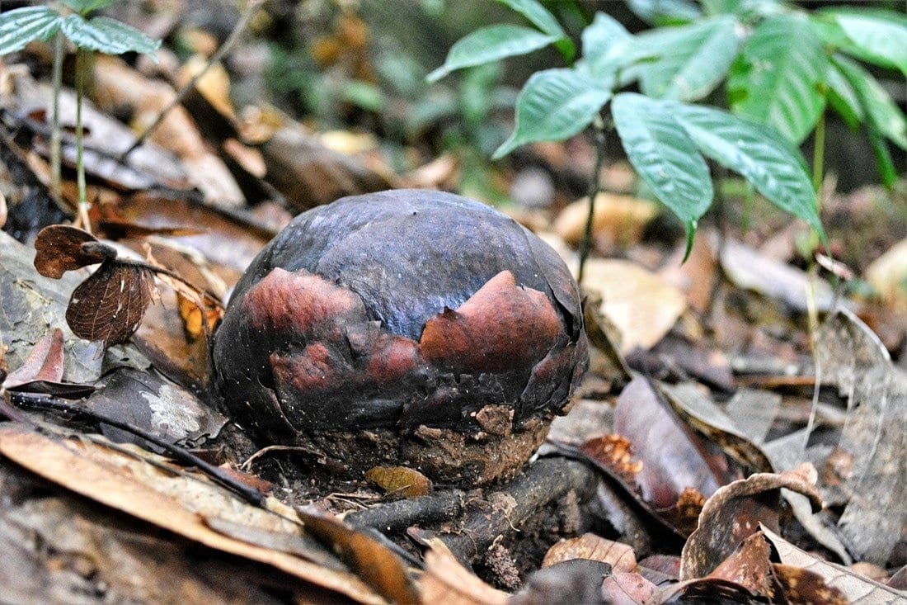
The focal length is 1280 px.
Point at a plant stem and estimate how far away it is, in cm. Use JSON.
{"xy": [81, 137], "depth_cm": 54.3}
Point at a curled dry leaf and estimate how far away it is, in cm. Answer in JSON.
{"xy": [740, 517], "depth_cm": 48.1}
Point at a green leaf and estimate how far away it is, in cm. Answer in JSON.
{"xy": [753, 157], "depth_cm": 57.4}
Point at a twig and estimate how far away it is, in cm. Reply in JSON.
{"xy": [152, 439], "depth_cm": 40.9}
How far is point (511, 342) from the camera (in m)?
0.428
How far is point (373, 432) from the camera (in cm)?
43.4
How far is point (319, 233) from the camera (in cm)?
45.2
